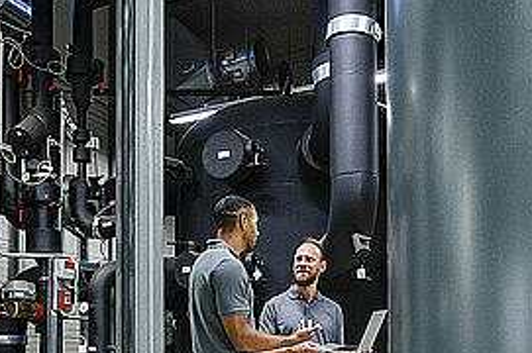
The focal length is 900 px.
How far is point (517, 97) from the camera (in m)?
2.580
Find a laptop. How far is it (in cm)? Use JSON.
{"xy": [362, 342], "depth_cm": 473.1}
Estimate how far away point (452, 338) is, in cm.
267.4
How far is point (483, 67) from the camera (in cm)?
262.3
